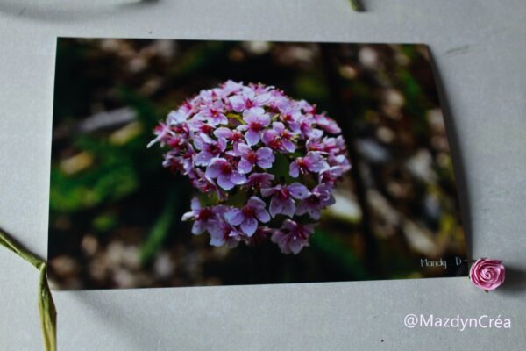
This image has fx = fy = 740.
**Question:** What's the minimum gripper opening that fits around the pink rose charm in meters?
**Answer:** 0.013 m

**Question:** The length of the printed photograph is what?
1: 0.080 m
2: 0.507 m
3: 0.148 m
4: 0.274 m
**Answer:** 3

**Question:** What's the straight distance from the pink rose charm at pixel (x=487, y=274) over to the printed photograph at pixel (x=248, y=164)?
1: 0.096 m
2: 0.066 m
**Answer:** 1

